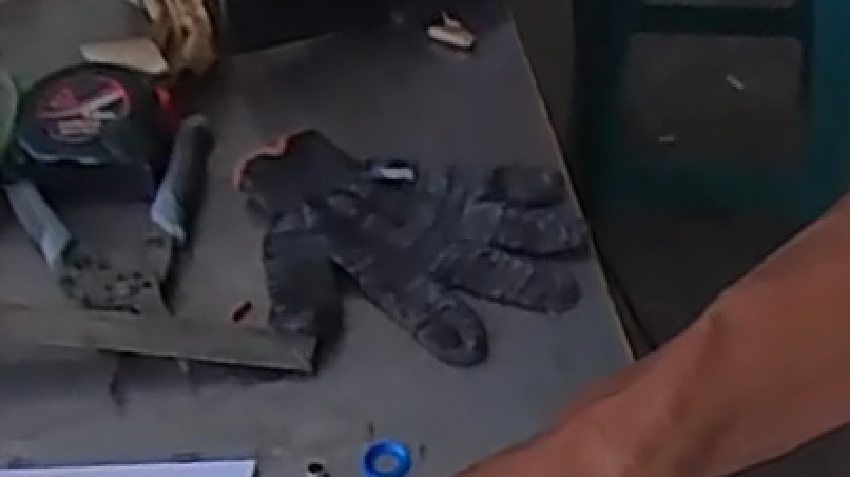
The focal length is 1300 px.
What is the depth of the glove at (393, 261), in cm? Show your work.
Opposite edges: (241, 194), (587, 253)
Actual size ≈ 18.9 cm
Size in pixels = √((587 − 241)² + (253 − 194)²) = 351 px
Depth = focal length × actual size ÷ size in pixels = 1300 × 18.9 ÷ 351 = 70.0 cm
